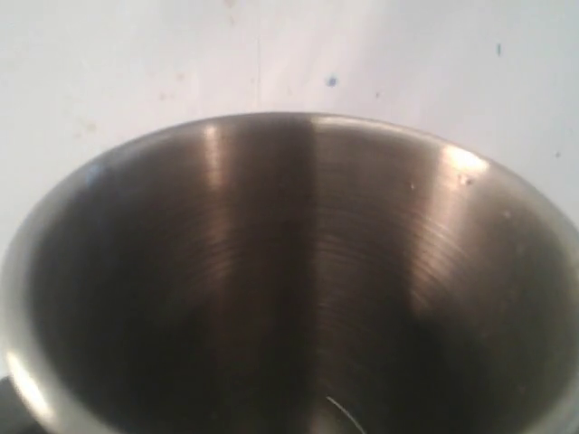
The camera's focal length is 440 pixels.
**Question:** What is the distance between the spot at pixel <273, 52> and the spot at pixel <322, 101>, measured point to point?
A. 63 millimeters B. 282 millimeters C. 30 millimeters D. 133 millimeters
**Answer:** A. 63 millimeters

**Question:** What distance is the spot at pixel <56, 142> from the camera at?
A. 386 millimeters B. 224 millimeters
**Answer:** A. 386 millimeters

**Question:** Depth of the spot at pixel <18, 146> from the viewer?
A. 3992 millimeters B. 1825 millimeters C. 381 millimeters D. 834 millimeters
**Answer:** C. 381 millimeters

**Question:** Measure the straight-line distance from the spot at pixel <476, 72> to the spot at pixel <56, 142>.
A. 186 millimeters B. 387 millimeters
**Answer:** B. 387 millimeters

**Question:** Checking: how far is the spot at pixel <476, 72> from my camera right now?
A. 428 millimeters B. 720 millimeters
**Answer:** A. 428 millimeters

**Question:** what is distance between the spot at pixel <336, 51> and the spot at pixel <206, 84>
A. 119 millimeters B. 57 millimeters C. 521 millimeters D. 249 millimeters
**Answer:** A. 119 millimeters

